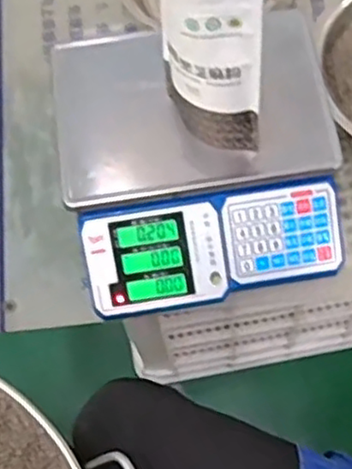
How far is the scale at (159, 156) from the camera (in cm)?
77.9
